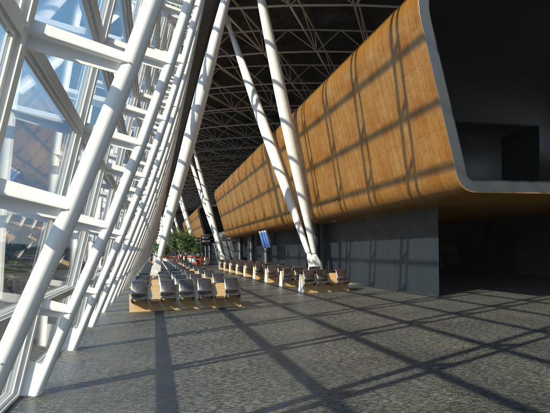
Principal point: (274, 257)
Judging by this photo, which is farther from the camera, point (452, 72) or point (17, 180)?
point (452, 72)

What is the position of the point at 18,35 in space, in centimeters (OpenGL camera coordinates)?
(-175, 152, -324)

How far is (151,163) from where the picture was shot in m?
8.63

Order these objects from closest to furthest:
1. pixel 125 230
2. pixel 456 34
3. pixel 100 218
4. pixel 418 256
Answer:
1. pixel 125 230
2. pixel 100 218
3. pixel 456 34
4. pixel 418 256

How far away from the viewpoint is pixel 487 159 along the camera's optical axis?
70.8ft

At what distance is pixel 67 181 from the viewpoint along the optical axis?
19.1 feet

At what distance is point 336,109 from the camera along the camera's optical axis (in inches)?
683

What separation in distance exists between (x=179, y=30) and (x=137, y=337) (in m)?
5.84

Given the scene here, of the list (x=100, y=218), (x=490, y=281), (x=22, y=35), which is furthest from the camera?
(x=490, y=281)

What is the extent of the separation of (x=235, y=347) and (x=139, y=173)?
359 cm

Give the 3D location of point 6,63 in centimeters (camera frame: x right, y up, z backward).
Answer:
(-181, 131, -318)

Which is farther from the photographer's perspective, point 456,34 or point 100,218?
point 456,34

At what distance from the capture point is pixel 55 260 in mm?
3280

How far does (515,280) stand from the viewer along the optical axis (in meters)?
21.8

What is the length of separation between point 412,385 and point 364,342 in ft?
8.85

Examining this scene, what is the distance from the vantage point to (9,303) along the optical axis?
4672 mm

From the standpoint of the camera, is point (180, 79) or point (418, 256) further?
point (418, 256)

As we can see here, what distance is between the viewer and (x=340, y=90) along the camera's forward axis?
16611 millimetres

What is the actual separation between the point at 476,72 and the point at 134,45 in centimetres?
1866

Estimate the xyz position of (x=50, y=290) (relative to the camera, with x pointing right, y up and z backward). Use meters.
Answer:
(-3.10, -0.45, -6.54)

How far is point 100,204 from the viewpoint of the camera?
31.5ft

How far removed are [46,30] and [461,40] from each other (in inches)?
601

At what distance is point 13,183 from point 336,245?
22206 mm
